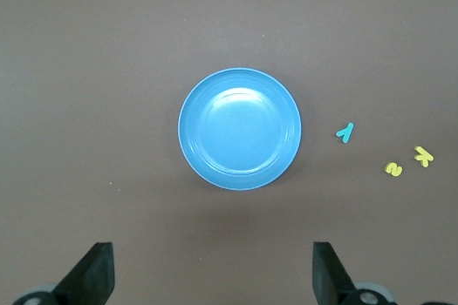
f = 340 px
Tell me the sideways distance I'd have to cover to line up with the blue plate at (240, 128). It comes to 0.017 meters right.
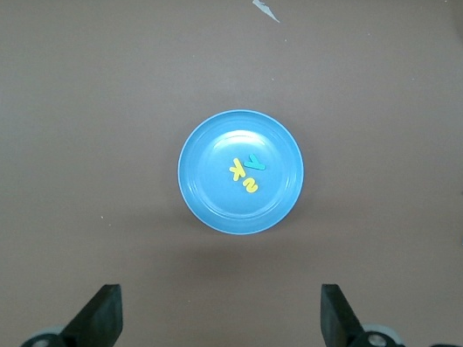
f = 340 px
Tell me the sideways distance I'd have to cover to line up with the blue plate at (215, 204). It comes to 0.037 meters left.
